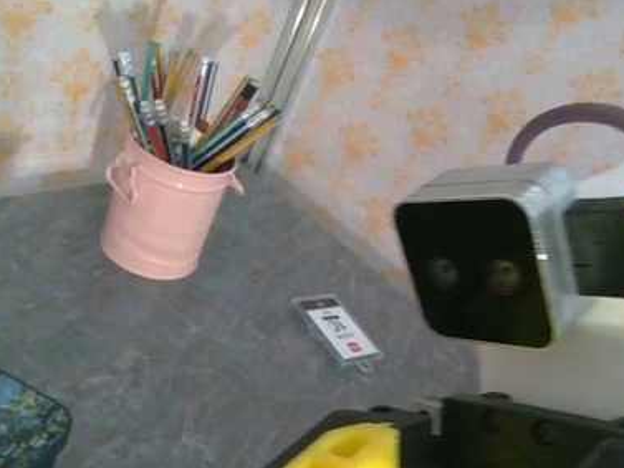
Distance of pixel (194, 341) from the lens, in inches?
21.4in
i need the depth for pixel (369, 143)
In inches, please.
31.8in
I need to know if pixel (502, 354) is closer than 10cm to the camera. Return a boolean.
false
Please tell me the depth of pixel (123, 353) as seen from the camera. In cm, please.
50.2cm
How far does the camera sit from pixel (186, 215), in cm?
56.2cm
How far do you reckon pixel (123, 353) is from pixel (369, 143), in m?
0.427m
